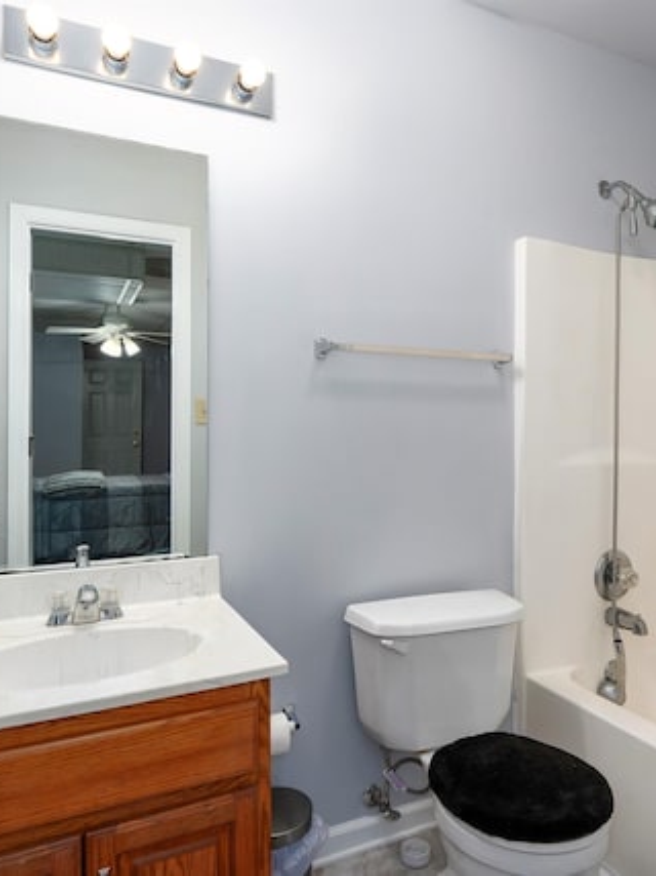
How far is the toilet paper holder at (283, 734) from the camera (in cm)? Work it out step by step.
Endpoints: (284, 707), (285, 754)
True span ~ 11.1 cm
Span in the image = sqrt((285 - 284)**2 + (754 - 707)**2) = 47 px
Focal length ~ 670 px
Distance = focal length * true span / span in the image = 670 * 11.1 / 47 = 158.2 cm
